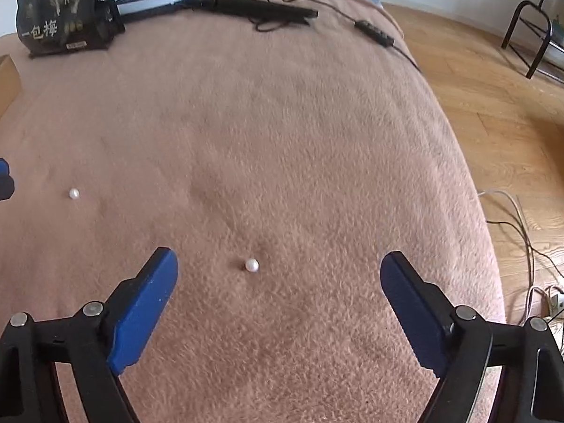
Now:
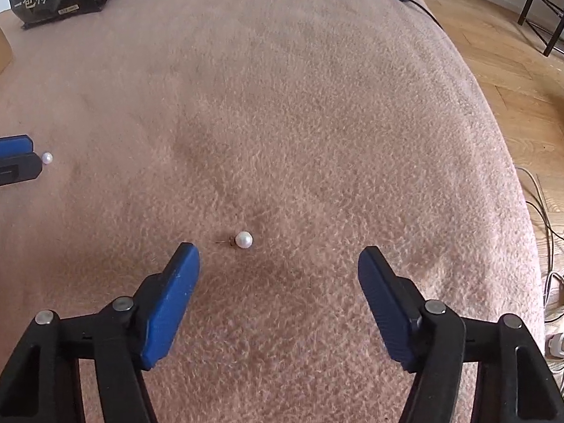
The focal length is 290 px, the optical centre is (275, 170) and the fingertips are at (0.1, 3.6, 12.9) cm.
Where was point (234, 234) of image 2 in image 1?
[244, 261]
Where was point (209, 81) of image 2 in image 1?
[216, 132]
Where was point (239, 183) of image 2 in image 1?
[246, 221]
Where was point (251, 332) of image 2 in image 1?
[260, 335]
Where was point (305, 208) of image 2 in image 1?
[299, 240]
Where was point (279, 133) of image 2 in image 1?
[277, 180]
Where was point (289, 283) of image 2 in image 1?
[287, 298]
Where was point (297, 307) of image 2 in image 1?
[294, 315]
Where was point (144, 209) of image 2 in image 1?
[169, 241]
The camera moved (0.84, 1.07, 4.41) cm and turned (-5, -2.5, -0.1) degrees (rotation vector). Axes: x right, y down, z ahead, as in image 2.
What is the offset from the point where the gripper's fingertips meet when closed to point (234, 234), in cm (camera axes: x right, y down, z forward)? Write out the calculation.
In image 1: (244, 261)
Lens distortion: small
Corrected for the turn = (244, 261) rotated by (5, 2.5, 0.1) degrees = (257, 234)
Parallax in x = 257 - 234 = 23 px
Pixels from centre = 257 - 275 = -18 px
Depth = (focal length * move right - pixels from centre * move ahead) / parallax = (290 * 0.84 - (-18) * 4.41) / 23 = (243.6 - (-79.38)) / 23 = 322.98 / 23 = 14.0 cm
Right of the camera = (x - centre x) * depth / focal length = (234 - 275) * 14.0 / 290 = -2.0 cm
Down from the camera = (y - centre y) * depth / focal length = (234 - 170) * 14.0 / 290 = 3.1 cm
Offset = (right, down, depth) - fingertips = (-2.0, 3.1, 14.0) - (0.1, 3.6, 12.9) = (-2.1, -0.5, 1.1) cm
Is that point where the fingertips would close? maybe
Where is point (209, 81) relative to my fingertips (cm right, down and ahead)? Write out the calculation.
In image 1: (216, 132)
Lens distortion: too large to triangulate
Estimated depth ~ 20.8 cm
Right of the camera ~ -5.0 cm
Down from the camera ~ -6.7 cm
Offset = (right, down, depth) - fingertips = (-5.0, -6.7, 20.8) - (0.1, 3.6, 12.9) = (-5.1, -10.3, 7.9) cm
Is that point where the fingertips would close? no
